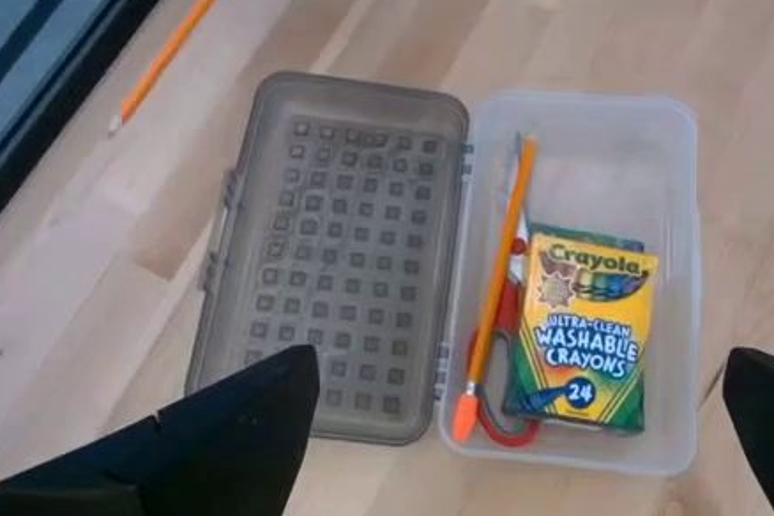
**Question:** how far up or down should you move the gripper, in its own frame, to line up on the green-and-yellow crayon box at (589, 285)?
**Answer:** 5.2 cm down

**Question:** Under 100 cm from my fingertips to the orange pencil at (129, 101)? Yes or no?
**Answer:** yes

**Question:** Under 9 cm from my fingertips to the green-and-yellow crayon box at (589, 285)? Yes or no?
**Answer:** no

